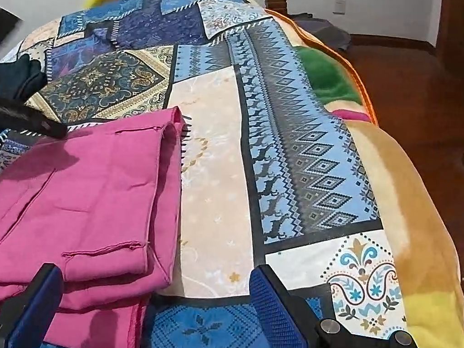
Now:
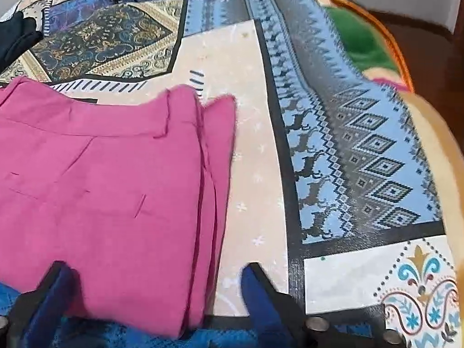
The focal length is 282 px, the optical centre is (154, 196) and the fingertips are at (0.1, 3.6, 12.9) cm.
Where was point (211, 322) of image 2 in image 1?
[196, 302]
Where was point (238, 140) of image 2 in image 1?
[217, 170]
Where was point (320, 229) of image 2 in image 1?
[277, 232]
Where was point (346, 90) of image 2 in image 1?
[303, 126]
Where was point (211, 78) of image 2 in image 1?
[197, 120]
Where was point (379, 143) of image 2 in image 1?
[324, 165]
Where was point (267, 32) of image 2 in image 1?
[244, 76]
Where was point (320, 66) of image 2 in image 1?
[288, 103]
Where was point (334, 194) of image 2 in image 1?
[287, 206]
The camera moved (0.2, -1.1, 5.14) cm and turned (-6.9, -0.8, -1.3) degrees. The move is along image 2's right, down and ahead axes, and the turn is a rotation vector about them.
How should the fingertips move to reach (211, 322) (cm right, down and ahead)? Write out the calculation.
Same point in image 1: (196, 302)
Lens distortion: large, but it mostly cancels out here
Without the rotation = (196, 302) rotated by (6.9, 0.8, 1.3) degrees = (196, 266)
Parallax in y = 266 - 322 = -56 px
Pixels from centre = 266 - 196 = 70 px
Depth = (focal length * move down - pixels from centre * move ahead) / parallax = (282 * (-1.1) - 70 * 5.14) / (-56) = (-310.2 - 359.8) / (-56) = -670 / (-56) = 12.0 cm
Right of the camera ≈ 2.7 cm
Down from the camera ≈ 5.9 cm
Offset = (right, down, depth) - fingertips = (2.7, 5.9, 12.0) - (0.1, 3.6, 12.9) = (2.6, 2.3, -0.9) cm
Between the fingers? no
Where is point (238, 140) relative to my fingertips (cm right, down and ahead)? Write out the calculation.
Same point in image 1: (217, 170)
Lens distortion: too large to triangulate
Depth by eye ≈ 16.7 cm
Right of the camera ≈ 5.2 cm
Down from the camera ≈ -3.5 cm
Offset = (right, down, depth) - fingertips = (5.2, -3.5, 16.7) - (0.1, 3.6, 12.9) = (5.1, -7.1, 3.8) cm
Between the fingers? no
